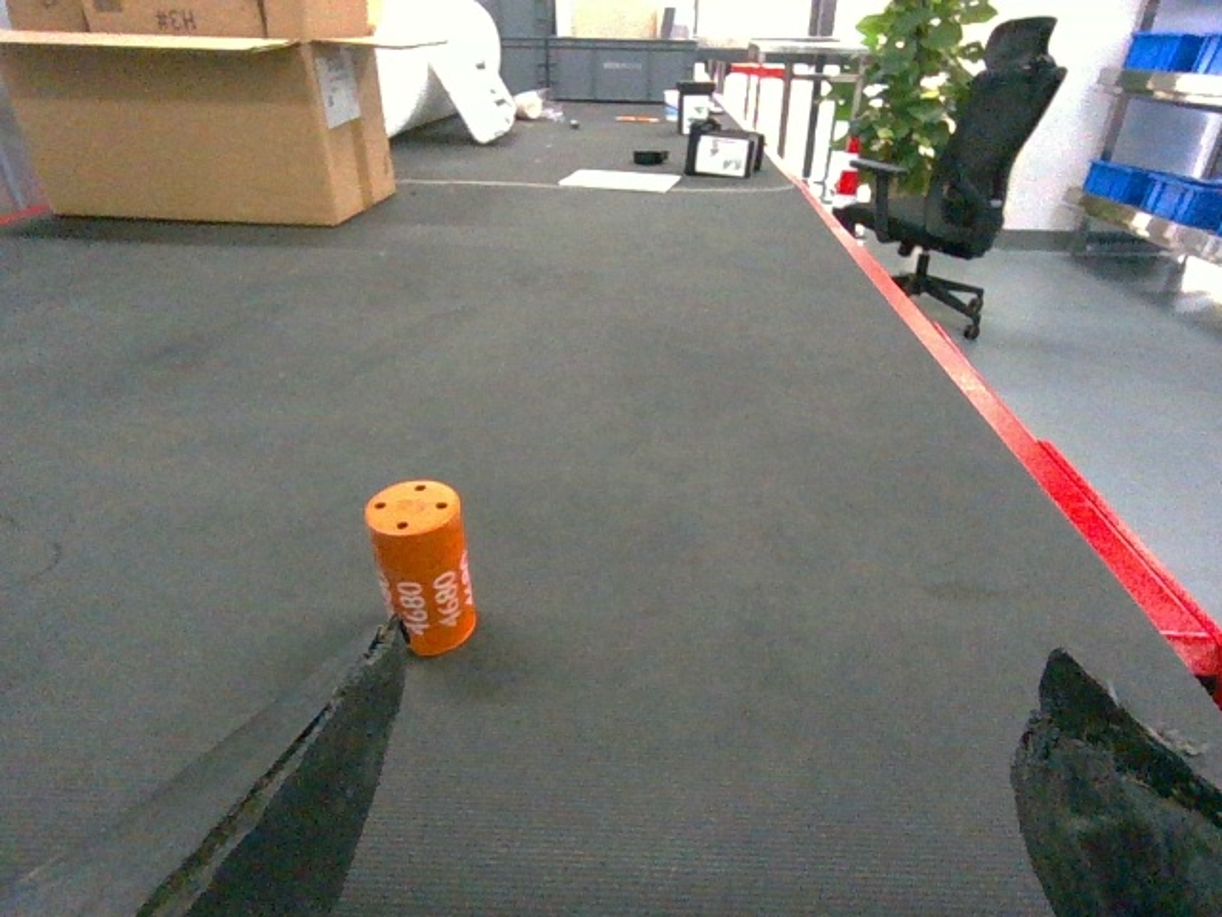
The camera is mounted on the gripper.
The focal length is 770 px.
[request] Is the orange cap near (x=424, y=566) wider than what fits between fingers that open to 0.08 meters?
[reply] no
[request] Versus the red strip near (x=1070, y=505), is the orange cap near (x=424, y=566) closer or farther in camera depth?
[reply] closer
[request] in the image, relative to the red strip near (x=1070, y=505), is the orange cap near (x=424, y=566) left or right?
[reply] left
